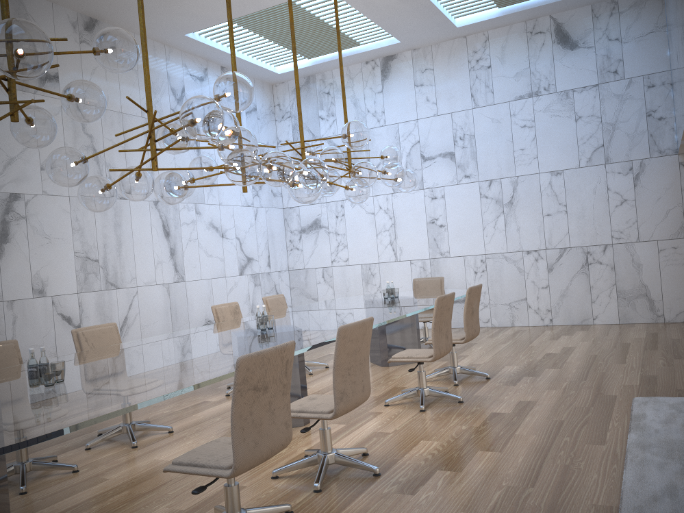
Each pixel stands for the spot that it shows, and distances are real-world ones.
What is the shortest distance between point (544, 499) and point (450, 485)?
551 mm

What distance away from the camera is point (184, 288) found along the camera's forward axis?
376 inches

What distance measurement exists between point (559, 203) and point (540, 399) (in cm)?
520

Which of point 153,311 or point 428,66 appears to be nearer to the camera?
point 153,311

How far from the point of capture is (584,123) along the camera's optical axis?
9.57 metres

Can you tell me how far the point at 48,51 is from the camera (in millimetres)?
2889

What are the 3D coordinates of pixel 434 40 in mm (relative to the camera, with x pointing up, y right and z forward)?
(3719, 1589, 10439)

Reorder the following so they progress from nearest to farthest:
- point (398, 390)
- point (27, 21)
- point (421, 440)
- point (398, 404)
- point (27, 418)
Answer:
point (27, 418) < point (27, 21) < point (421, 440) < point (398, 404) < point (398, 390)

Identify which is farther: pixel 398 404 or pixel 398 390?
pixel 398 390

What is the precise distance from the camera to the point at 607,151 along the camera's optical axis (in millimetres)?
9429

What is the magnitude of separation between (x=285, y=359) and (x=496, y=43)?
339 inches

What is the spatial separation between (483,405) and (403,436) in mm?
1034

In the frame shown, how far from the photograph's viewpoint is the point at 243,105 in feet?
13.9

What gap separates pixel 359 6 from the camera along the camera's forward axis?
8768mm

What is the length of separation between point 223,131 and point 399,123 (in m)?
7.27

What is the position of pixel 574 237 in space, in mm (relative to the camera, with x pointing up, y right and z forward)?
(306, 3723, 9696)

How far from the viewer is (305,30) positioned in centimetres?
980

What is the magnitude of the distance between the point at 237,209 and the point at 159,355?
683cm

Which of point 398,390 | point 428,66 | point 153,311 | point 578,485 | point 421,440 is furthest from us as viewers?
point 428,66

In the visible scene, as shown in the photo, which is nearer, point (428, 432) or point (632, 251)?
point (428, 432)

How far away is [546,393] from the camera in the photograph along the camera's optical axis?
18.3 ft

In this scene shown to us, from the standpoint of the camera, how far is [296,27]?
9.62 metres

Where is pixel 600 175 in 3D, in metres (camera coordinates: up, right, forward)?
(1.26, 4.05, 9.49)
